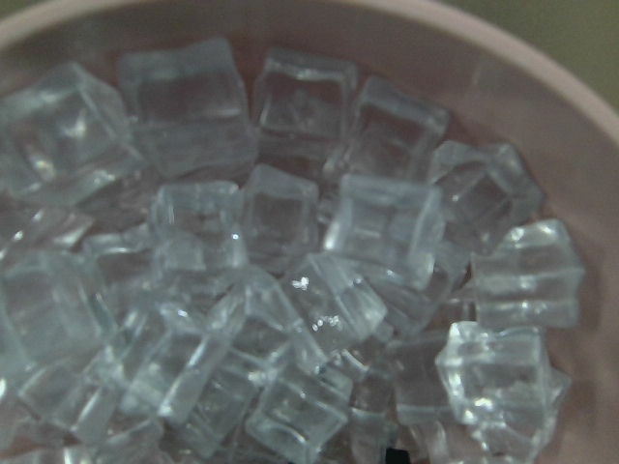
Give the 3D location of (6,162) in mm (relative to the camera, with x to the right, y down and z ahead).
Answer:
(-74, -17, 109)

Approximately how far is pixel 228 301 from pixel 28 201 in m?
0.057

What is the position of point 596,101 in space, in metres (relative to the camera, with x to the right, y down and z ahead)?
(0.104, -0.047, 0.162)

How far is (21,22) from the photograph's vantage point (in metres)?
0.092

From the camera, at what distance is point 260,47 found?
100mm

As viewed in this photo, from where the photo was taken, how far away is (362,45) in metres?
0.095

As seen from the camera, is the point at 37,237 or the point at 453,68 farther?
the point at 37,237

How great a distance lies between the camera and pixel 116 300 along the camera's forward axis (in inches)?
4.67

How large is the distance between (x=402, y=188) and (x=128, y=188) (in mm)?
71

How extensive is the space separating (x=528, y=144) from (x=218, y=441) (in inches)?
4.42

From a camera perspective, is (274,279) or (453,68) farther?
(274,279)

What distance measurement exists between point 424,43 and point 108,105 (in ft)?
0.238

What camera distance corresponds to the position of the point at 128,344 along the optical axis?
0.117m

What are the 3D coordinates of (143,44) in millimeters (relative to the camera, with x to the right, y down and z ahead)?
(-37, -42, 100)

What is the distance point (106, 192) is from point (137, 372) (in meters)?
0.047

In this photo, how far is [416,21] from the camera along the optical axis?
8.8 cm

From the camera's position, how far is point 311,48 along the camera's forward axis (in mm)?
99

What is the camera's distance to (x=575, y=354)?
123 mm

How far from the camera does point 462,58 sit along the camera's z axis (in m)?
0.091

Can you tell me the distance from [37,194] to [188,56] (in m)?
0.052

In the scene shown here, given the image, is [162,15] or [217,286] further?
[217,286]
